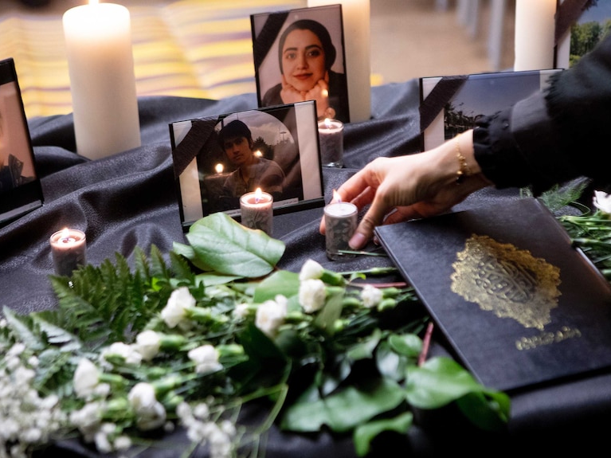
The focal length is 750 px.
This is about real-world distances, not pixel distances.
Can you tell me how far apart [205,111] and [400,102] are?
1.29ft

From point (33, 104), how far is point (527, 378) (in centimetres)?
136

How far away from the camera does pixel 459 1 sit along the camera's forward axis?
3.21m

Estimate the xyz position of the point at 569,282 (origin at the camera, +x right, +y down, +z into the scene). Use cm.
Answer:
(29, 6, 83)

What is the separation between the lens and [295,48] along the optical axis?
4.27 ft

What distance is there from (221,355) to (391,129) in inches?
30.7

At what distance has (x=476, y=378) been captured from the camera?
2.31 feet

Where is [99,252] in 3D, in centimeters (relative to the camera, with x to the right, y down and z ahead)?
(-29, 3, 104)

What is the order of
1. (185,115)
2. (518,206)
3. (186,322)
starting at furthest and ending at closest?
1. (185,115)
2. (518,206)
3. (186,322)

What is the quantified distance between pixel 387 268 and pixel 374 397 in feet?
0.83

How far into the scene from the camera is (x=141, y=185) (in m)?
1.15

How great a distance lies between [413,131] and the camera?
1.33 m

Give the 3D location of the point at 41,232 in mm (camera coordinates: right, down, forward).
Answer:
(-383, 6, 1077)

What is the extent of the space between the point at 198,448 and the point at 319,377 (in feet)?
0.42

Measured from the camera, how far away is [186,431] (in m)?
0.68

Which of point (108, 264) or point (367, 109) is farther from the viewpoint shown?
point (367, 109)

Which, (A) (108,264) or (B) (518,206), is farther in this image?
(B) (518,206)

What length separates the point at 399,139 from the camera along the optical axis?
1326mm

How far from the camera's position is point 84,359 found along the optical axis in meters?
0.66

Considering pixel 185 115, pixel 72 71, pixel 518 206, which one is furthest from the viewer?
pixel 185 115

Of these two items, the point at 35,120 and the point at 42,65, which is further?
the point at 42,65

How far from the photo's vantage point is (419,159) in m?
0.95

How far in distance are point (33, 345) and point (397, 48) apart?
2108 millimetres
